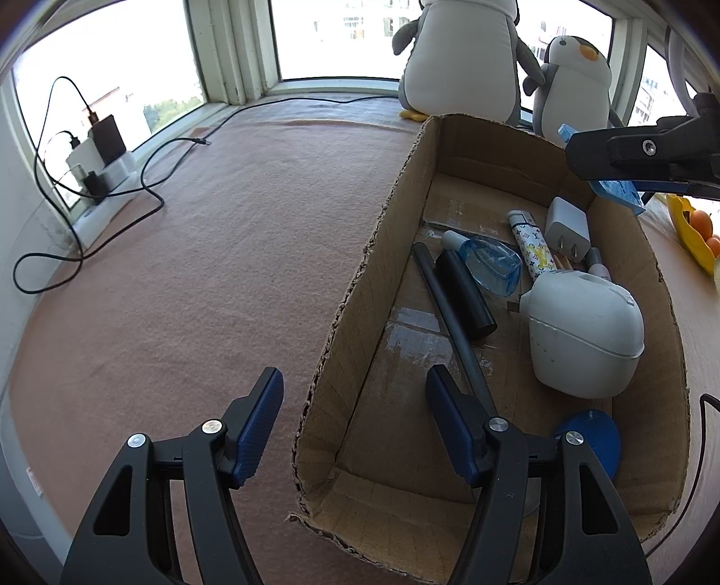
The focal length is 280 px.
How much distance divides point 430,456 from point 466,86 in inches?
15.62

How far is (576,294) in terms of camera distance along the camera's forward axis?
0.091 metres

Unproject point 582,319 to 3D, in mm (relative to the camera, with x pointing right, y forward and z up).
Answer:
(92, 84, -8)

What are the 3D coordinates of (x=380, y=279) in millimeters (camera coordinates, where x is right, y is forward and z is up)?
(11, 114, 9)

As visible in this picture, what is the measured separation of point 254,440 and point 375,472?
0.056 m

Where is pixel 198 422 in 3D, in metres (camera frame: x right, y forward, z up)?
(-0.084, 0.120, -0.065)

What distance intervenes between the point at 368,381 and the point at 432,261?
0.084 m

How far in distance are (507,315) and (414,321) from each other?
5.8 cm

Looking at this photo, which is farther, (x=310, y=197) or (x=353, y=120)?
(x=353, y=120)

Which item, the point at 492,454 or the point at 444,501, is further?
the point at 444,501

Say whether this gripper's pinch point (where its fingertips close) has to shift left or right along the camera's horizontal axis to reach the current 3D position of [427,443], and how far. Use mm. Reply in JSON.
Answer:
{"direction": "right", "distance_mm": 33}

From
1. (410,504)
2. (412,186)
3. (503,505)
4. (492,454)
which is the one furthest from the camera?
(412,186)

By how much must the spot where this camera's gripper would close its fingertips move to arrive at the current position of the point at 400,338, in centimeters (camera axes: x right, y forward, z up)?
(2.3, 1.0, 1.5)

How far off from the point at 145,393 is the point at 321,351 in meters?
0.116

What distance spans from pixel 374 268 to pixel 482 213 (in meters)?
0.140

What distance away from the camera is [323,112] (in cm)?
35.1

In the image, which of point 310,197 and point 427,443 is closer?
point 427,443

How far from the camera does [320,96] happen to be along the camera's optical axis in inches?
16.08

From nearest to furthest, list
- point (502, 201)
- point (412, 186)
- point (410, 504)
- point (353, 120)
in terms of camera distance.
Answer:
point (410, 504) < point (412, 186) < point (502, 201) < point (353, 120)

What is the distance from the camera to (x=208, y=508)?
1.75 inches

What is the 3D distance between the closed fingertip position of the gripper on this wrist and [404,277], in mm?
65

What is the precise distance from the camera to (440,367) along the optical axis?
0.112 metres

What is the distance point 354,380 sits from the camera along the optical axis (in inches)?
4.26

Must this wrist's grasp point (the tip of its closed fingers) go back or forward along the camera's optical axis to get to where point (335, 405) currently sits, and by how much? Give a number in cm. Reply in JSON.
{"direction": "back", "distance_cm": 4.2}

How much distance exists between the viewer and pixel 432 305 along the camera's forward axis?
0.495 feet

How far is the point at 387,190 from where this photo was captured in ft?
0.719

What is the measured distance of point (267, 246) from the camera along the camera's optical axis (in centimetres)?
18.7
